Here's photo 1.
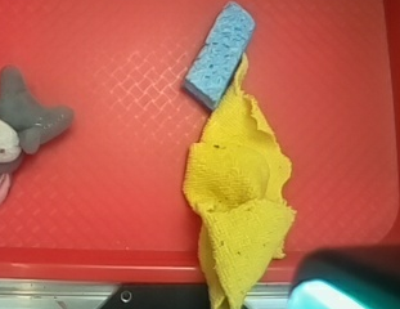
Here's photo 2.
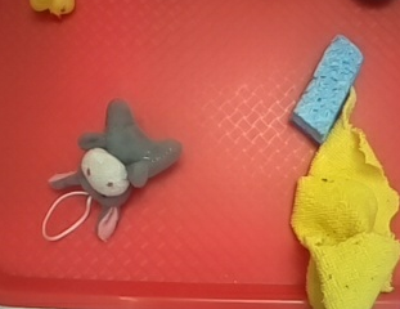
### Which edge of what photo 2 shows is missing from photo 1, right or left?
left

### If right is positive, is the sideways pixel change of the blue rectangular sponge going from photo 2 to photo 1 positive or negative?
negative

